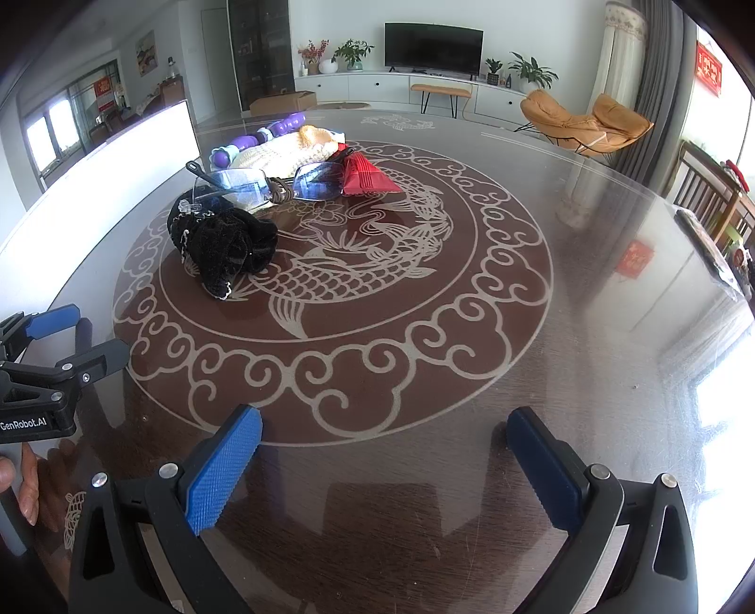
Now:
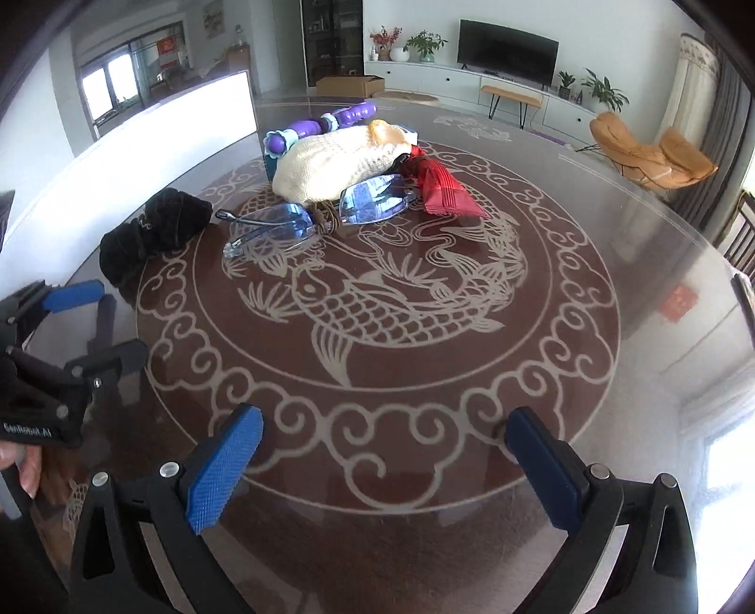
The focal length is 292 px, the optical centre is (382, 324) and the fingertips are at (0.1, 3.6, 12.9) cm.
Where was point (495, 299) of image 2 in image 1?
[425, 252]
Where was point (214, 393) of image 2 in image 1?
[190, 369]
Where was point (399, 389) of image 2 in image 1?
[349, 333]
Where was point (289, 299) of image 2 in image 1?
[246, 282]
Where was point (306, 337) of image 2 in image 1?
[265, 308]
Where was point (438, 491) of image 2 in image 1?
[399, 412]
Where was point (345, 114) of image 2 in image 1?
[278, 126]
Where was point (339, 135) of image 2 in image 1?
[274, 143]
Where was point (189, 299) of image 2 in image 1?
[159, 301]
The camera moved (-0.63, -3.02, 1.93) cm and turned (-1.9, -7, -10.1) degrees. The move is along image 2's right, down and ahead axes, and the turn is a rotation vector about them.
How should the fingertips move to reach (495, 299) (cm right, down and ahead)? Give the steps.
Same point in image 1: (425, 252)
Lens distortion: small
With the camera's turn undone = (425, 252) rotated by (1.9, 7, 10.1) degrees = (476, 252)
Shift in y = 252 − 299 = -47 px
Pixels from centre = 252 − 324 = -72 px
Depth = (focal length × move down − pixels from centre × move ahead) / shift = (292 × (-3.02) − (-72) × 1.93) / (-47) = (-881.84 − (-138.96)) / (-47) = -742.88 / (-47) = 15.8 cm
Right of the camera ≈ 6.5 cm
Down from the camera ≈ -1.4 cm
Offset = (right, down, depth) − fingertips = (6.5, -1.4, 15.8) − (0.1, 3.6, 12.9) = (6.4, -5.0, 2.9) cm
Between the fingers? no
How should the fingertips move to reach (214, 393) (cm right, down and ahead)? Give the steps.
Same point in image 1: (190, 369)
Lens distortion: too large to triangulate
Depth ≈ 12.0 cm
Right of the camera ≈ -8.1 cm
Down from the camera ≈ 3.3 cm
Offset = (right, down, depth) − fingertips = (-8.1, 3.3, 12.0) − (0.1, 3.6, 12.9) = (-8.2, -0.3, -0.9) cm
Between the fingers? no
